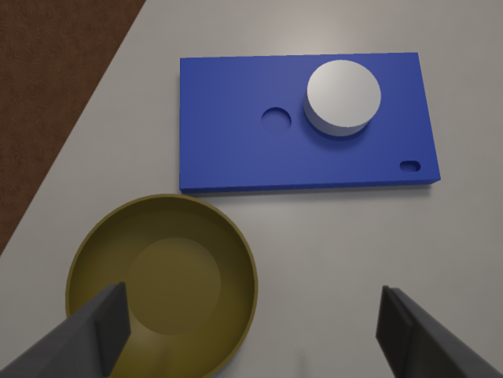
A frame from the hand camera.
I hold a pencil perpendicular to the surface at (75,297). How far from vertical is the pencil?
82°.

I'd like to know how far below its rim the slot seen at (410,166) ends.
0.006m.

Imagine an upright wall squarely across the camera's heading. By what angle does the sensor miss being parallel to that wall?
76°.

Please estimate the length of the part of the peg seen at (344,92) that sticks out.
0.016m.

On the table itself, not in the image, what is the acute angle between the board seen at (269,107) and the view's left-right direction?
3°.

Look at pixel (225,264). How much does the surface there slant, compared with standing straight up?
58°.

